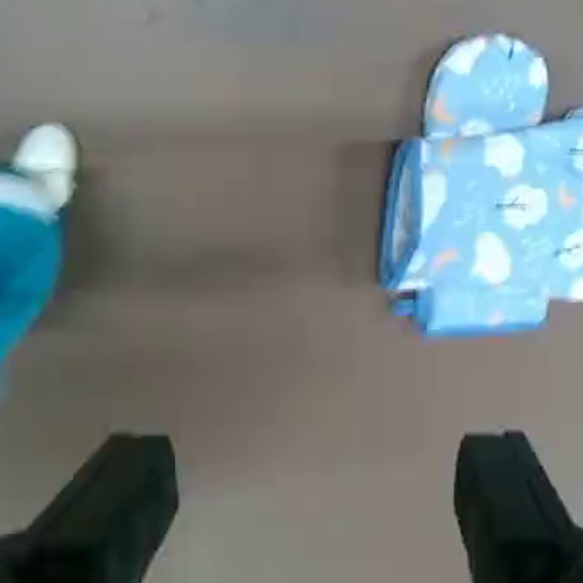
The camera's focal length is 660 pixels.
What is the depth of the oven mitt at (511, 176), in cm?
59.4
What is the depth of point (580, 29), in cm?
56.4
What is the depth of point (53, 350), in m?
0.511
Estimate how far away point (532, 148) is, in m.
0.547
